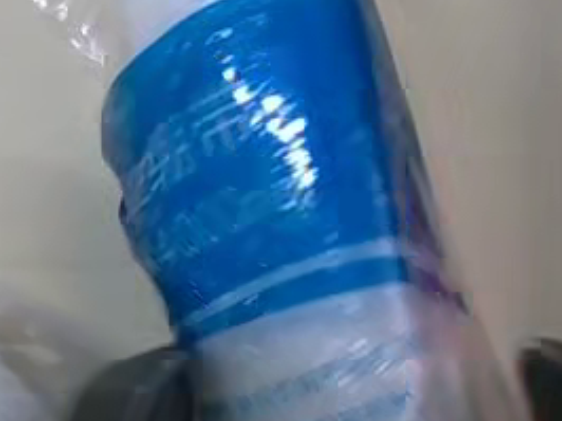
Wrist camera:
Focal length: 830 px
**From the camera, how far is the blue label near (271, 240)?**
Roughly 9.2 cm

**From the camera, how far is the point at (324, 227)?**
Roughly 9.2 cm

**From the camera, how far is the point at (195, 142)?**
Roughly 9.7 cm

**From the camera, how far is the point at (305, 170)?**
Roughly 9.4 cm

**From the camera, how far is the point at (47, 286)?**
Roughly 10.3 cm

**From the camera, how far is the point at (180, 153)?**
Roughly 9.8 cm

